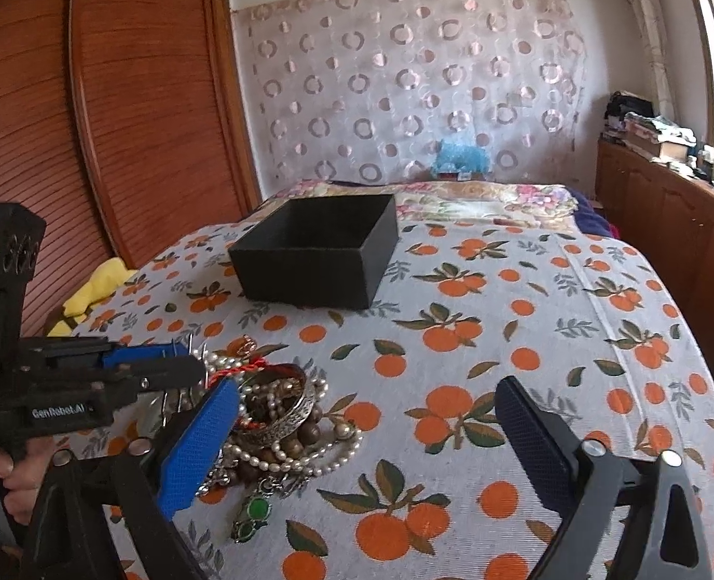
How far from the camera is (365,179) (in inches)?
85.42

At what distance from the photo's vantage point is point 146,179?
867mm

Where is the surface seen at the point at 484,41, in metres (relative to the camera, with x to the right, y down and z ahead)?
(0.772, -1.542, 1.415)

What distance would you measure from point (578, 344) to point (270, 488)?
0.225 meters

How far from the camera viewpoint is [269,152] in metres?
2.211

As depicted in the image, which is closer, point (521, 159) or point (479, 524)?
point (479, 524)

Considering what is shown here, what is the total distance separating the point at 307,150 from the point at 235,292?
2099 mm

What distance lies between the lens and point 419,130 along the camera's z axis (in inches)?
74.51

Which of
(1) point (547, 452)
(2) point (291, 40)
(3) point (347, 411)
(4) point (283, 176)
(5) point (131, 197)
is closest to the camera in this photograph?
(1) point (547, 452)

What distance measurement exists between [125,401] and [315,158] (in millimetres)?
2291

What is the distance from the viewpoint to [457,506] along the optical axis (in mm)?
125

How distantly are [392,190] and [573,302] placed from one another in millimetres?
1277

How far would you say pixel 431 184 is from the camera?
136.6 centimetres

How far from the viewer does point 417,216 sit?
1169mm

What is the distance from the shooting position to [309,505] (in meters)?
0.136

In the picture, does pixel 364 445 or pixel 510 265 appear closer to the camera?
pixel 364 445

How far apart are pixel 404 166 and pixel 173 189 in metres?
1.527

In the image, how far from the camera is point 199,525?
0.124 meters

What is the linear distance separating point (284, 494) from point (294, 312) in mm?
161

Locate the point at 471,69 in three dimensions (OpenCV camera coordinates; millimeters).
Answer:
(703, -1387, 1558)

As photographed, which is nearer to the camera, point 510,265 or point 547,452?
point 547,452

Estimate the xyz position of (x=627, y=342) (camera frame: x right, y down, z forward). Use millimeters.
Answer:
(208, 41, 178)

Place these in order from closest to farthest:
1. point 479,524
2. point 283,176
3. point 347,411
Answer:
1. point 479,524
2. point 347,411
3. point 283,176
